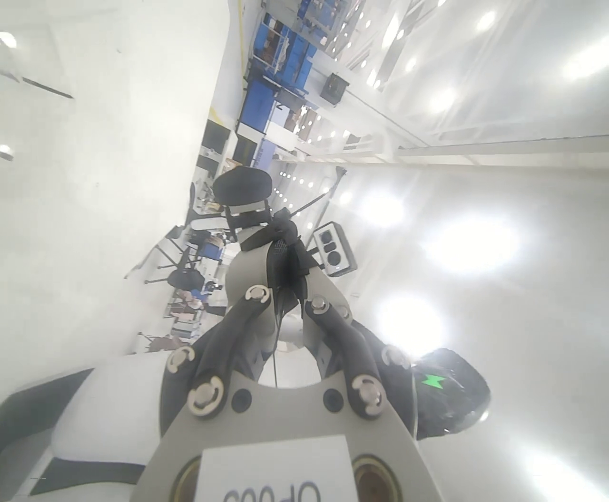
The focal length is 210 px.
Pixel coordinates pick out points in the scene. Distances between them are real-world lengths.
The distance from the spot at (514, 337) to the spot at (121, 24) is 475.2 centimetres.
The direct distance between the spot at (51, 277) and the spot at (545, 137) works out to 525.5 centimetres.
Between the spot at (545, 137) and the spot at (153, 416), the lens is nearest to the spot at (153, 416).
